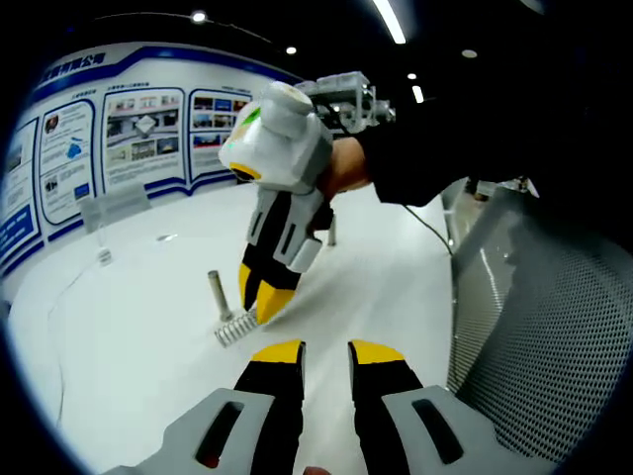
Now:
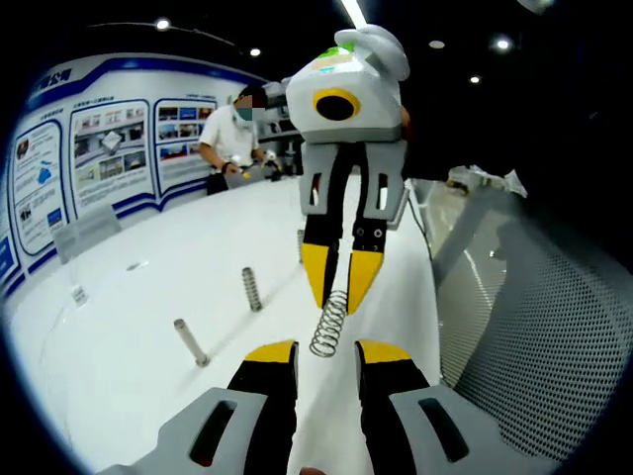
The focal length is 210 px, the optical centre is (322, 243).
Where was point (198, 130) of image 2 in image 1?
[232, 121]
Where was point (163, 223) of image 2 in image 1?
[192, 206]
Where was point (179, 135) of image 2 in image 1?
[213, 125]
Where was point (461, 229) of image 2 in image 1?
[478, 229]
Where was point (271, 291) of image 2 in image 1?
hidden
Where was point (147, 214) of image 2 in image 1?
[176, 197]
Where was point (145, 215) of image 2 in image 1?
[174, 198]
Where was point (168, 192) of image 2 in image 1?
[199, 179]
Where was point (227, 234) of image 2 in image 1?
hidden
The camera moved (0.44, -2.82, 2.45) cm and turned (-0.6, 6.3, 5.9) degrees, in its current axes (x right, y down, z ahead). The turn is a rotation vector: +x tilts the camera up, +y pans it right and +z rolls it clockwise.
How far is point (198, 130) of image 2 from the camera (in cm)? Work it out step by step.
In image 1: (232, 121)
Lens distortion: too large to triangulate
Depth ≈ 191.8 cm
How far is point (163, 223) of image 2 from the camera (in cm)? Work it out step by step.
In image 1: (192, 206)
Lens distortion: too large to triangulate
Depth ≈ 67.3 cm
